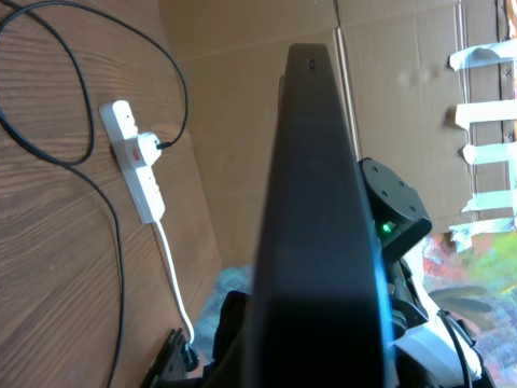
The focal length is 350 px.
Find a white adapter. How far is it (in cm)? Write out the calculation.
Position in the image: (135, 146)
Opposite edges: (119, 100), (162, 214)
Size in the image = sqrt((162 - 119)^2 + (214 - 100)^2) = 122 px
Physical size ≈ 20.2 cm
Depth = focal length * physical size / size in the image = 350 * 20.2 / 122 = 58.0 cm
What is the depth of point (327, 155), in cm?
6.7
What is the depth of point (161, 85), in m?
0.795
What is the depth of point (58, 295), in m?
0.382
